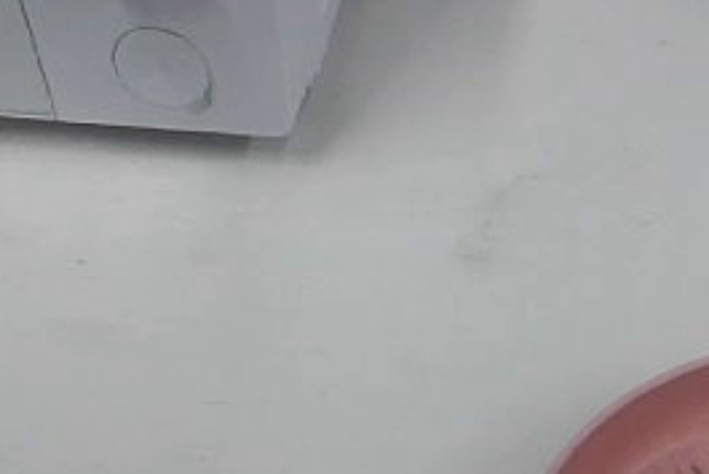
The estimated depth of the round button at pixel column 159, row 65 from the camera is 50.4 cm.
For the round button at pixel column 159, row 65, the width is 3.5 cm.
